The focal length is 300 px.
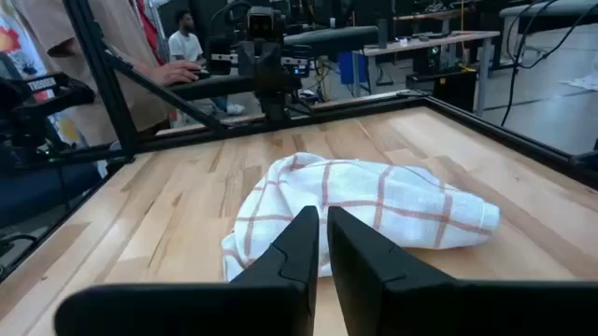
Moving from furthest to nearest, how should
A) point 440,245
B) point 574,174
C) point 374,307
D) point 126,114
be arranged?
point 126,114, point 574,174, point 440,245, point 374,307

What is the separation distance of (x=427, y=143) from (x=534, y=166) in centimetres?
16.7

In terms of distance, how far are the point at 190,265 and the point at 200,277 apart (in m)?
0.029

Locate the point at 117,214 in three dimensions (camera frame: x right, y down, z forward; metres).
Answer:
(-0.289, 0.072, 0.481)

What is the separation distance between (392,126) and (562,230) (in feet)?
1.265

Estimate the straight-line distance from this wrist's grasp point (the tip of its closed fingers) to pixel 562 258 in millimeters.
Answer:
308

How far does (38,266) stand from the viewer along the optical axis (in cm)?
38.6

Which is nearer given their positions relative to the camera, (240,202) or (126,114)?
(240,202)

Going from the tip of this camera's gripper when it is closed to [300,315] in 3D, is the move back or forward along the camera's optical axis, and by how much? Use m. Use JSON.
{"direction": "back", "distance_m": 0.075}

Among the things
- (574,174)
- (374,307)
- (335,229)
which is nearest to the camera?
(374,307)

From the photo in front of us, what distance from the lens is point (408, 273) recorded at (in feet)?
0.196

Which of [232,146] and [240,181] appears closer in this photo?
[240,181]

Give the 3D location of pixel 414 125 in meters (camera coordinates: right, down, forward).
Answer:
(0.250, -0.094, 0.642)

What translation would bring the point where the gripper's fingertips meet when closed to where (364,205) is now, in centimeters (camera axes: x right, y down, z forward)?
(5.0, 1.4, 15.9)

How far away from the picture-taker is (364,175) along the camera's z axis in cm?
27.6

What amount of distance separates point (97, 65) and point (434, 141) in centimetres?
68.9

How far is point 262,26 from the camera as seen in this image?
54.3cm

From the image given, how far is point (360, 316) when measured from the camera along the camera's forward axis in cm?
7.1

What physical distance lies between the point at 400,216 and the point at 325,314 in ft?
0.360

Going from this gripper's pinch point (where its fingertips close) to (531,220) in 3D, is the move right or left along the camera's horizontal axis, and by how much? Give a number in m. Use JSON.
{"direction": "right", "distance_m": 0.253}

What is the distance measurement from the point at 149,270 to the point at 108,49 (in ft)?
1.695

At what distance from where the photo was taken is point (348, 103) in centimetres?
81.5

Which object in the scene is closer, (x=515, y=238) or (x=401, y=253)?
(x=401, y=253)

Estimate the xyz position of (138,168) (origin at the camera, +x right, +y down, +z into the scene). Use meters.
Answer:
(-0.344, -0.002, 0.652)

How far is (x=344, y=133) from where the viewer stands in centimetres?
66.4

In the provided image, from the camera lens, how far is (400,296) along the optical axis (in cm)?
5.1

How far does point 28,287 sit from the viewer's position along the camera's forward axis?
13.90 inches
